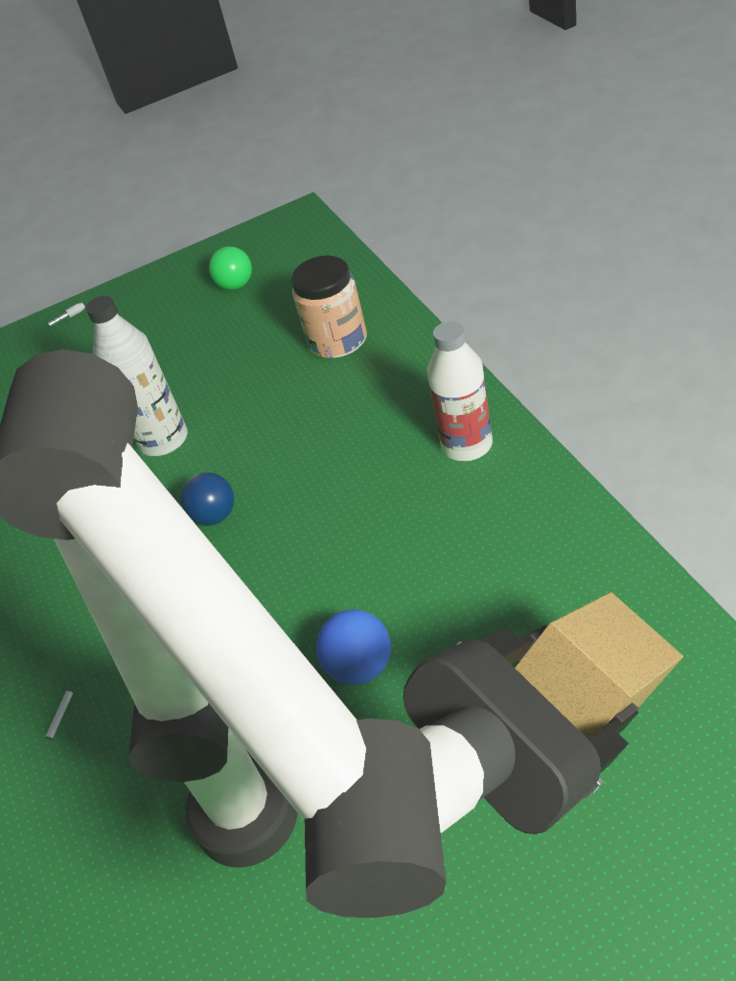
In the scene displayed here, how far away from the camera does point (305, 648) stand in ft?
3.129

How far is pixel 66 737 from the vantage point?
93.6 cm

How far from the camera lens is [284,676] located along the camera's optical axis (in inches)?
19.29

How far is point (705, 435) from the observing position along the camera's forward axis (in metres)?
1.905

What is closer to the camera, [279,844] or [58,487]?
[58,487]

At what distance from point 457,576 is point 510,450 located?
172mm

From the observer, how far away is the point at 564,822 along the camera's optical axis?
79.6 centimetres

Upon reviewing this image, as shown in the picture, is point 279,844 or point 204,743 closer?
point 204,743

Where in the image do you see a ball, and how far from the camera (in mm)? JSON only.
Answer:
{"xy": [207, 498], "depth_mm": 1043}

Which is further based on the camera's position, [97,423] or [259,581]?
[259,581]

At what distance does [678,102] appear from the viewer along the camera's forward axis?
8.915ft

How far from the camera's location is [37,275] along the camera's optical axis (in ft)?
8.969

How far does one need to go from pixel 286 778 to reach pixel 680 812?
0.424 metres

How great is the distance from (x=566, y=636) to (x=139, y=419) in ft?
2.017

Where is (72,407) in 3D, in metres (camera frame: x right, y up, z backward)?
(-0.146, 0.041, -0.499)

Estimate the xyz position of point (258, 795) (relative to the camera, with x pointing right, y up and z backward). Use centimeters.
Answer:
(-8.7, -24.2, -80.1)

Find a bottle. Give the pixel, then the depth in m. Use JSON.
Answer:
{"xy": [144, 373], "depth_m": 1.094}

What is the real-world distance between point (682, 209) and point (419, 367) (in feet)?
4.846

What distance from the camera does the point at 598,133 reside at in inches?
105.76
